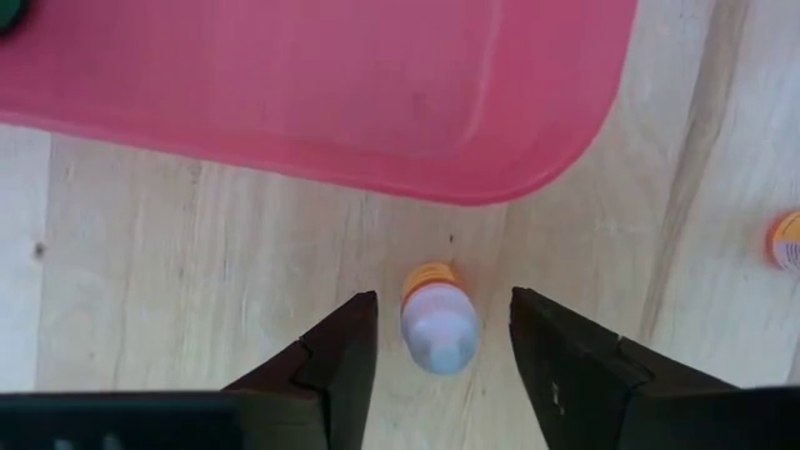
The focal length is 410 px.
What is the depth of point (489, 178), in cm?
12.0
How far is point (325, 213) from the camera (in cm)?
12.3
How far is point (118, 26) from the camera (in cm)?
11.9
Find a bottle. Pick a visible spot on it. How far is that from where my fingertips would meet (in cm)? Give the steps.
Where the fingertips would meet: pixel (440, 299), depth ≈ 11.0 cm
Bottle: pixel (440, 324), depth ≈ 9.0 cm
Forward = object depth − fingertip depth = 9.0 − 11.0 = -2.0 cm
Right of the fingertips ≈ -0.2 cm
Down from the fingertips ≈ 0.2 cm
Distance = √(forward² + right² + down²) = √((-2.0)² + (-0.2)² + 0.2²) = 2.0 cm
